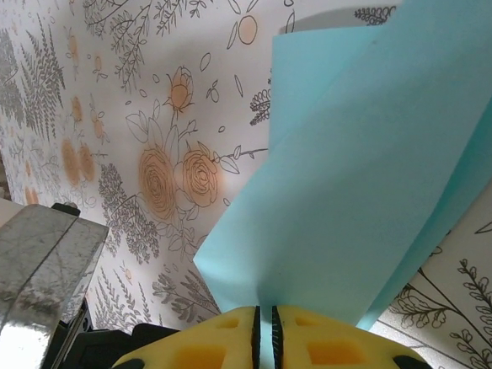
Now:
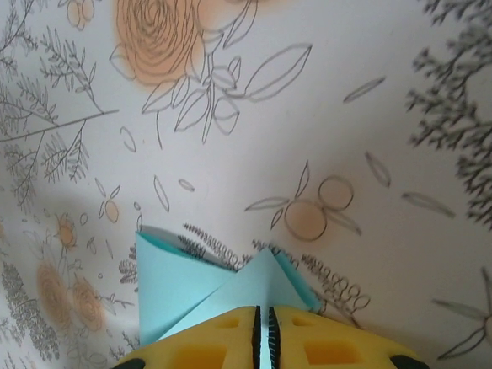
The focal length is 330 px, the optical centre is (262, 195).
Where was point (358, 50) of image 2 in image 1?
out of view
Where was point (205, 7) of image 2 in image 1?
out of view
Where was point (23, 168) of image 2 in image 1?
[131, 37]
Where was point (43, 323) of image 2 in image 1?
[142, 220]
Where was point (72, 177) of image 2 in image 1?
[193, 12]
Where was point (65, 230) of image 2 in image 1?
[178, 89]
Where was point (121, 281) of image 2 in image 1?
[252, 123]
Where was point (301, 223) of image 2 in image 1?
out of view
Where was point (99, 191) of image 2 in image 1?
[232, 10]
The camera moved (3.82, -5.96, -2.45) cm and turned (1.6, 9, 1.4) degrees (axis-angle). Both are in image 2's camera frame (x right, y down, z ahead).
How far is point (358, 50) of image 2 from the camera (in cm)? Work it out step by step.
Match in image 1: out of view, so can't triangulate
Depth ≈ 6.8 cm
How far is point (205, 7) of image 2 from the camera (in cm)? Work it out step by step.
Match in image 1: out of view, so can't triangulate
Depth ≈ 8.8 cm
